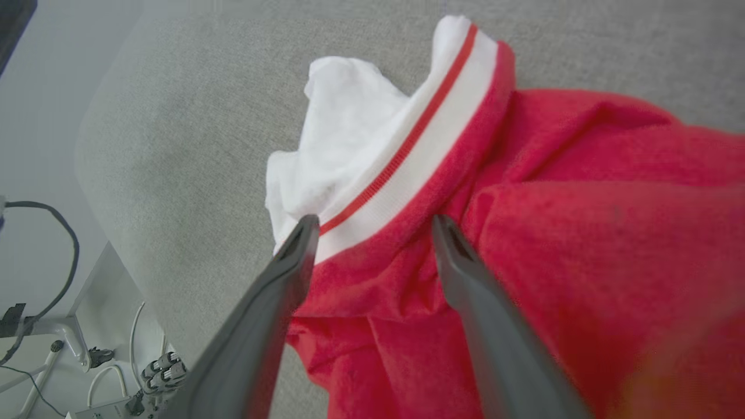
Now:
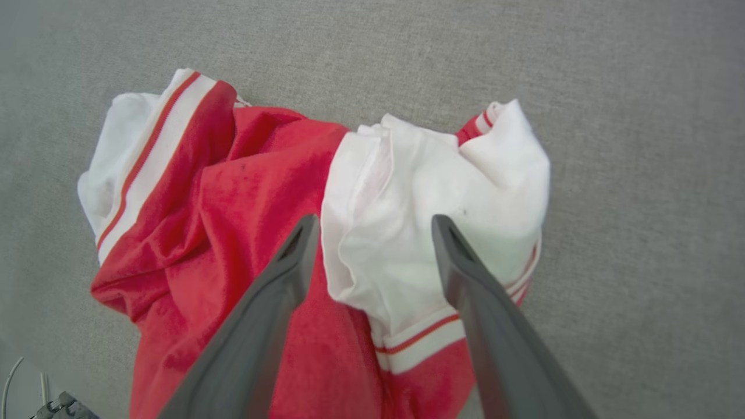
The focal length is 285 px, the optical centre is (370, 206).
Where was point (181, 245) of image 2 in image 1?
[426, 305]
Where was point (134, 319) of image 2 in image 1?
[311, 369]
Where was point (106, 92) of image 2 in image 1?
[294, 56]
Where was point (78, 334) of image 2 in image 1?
hidden
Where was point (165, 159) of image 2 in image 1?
[426, 162]
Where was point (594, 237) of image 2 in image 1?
out of view
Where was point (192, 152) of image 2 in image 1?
[469, 155]
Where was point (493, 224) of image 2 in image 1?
out of view
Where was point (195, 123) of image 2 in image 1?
[484, 107]
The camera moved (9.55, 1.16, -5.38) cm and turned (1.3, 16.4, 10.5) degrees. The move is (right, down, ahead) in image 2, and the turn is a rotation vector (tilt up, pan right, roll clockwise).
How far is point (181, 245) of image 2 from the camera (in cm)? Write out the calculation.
Same point in image 1: (426, 305)
Lens distortion: small
With the camera's turn undone = (426, 305) rotated by (-1.3, -16.4, -10.5) degrees = (362, 306)
Shift in x = 362 − 181 = 181 px
Pixels from centre = 362 − 370 = -8 px
Depth = (focal length × move right − pixels from centre × move ahead) / shift = (285 × 9.55 − (-8) × (-5.38)) / 181 = (2721.75 − 43.04) / 181 = 2678.71 / 181 = 14.8 cm
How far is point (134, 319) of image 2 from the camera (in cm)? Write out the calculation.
Same point in image 1: (311, 369)
Lens distortion: too large to triangulate
Depth by eye ≈ 16.1 cm
